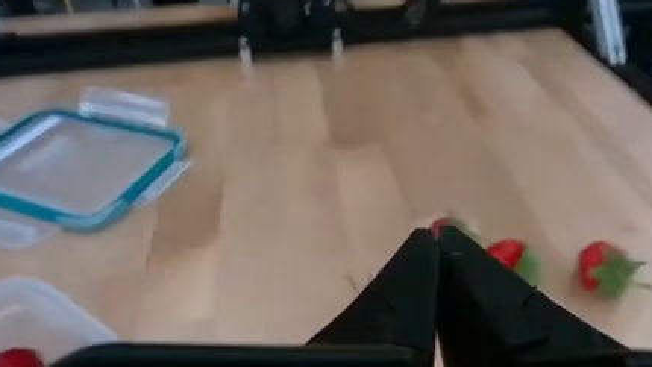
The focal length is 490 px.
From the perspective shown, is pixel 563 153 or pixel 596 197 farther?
pixel 563 153

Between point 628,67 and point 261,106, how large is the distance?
1.353 feet

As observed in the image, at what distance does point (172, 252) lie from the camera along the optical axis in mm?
361

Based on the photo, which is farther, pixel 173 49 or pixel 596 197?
pixel 173 49

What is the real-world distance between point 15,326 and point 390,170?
0.27 meters

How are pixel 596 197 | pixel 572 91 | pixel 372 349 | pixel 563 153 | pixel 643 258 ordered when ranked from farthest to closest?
1. pixel 572 91
2. pixel 563 153
3. pixel 596 197
4. pixel 643 258
5. pixel 372 349

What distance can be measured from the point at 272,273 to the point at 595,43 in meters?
0.49

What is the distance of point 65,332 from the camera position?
0.871ft

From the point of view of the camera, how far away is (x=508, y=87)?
1.652 feet

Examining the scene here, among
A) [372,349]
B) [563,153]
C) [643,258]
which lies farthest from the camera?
[563,153]

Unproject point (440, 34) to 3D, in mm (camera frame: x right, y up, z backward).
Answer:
(145, 189, -600)

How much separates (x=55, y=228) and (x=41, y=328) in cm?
12.7

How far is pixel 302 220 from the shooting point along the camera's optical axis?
376mm

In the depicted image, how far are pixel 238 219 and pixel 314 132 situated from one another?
0.12 m

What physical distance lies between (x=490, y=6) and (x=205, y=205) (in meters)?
0.46

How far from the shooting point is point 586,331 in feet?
0.19

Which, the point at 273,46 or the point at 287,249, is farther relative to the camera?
the point at 273,46

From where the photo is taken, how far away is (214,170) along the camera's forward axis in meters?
0.43

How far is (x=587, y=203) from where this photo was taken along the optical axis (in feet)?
1.19

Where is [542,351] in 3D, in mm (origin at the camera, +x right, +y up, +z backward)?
(25, -19, -54)

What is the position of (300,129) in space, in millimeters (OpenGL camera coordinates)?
(-22, 51, -466)

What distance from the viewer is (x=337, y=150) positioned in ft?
1.44

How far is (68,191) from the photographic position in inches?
16.21
